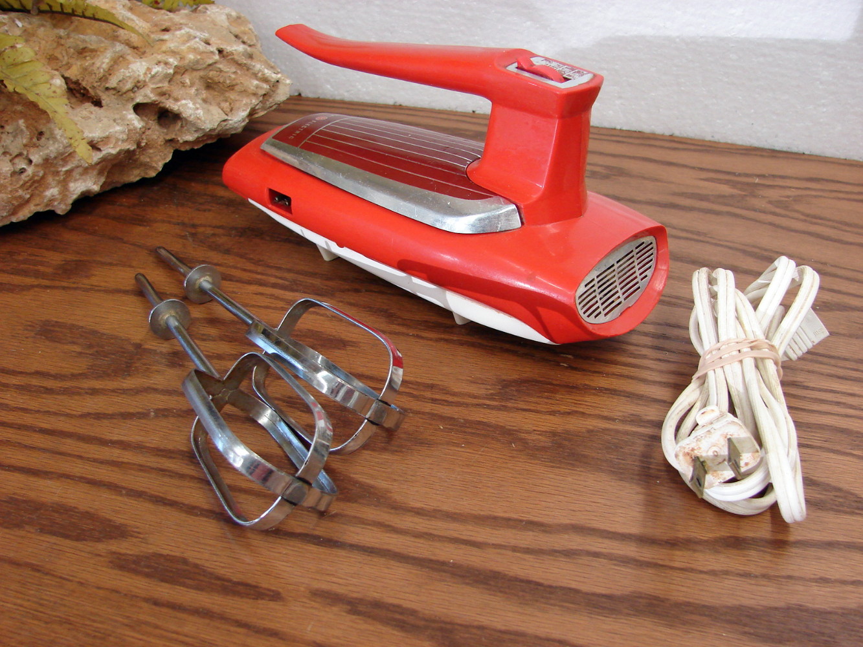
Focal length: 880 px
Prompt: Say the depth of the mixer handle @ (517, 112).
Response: 15.4 in

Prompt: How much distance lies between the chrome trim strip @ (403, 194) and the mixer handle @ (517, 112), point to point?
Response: 2.5 in

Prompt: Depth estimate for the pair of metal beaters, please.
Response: 15.0 in

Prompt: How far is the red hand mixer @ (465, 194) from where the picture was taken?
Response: 15.7 in

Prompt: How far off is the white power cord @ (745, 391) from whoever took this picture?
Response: 13.8 in

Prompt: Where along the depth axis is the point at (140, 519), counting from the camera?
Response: 13.6 in

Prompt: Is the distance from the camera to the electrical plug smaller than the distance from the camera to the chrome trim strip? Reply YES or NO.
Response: YES

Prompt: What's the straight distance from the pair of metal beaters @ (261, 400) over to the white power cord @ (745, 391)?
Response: 7.9 in

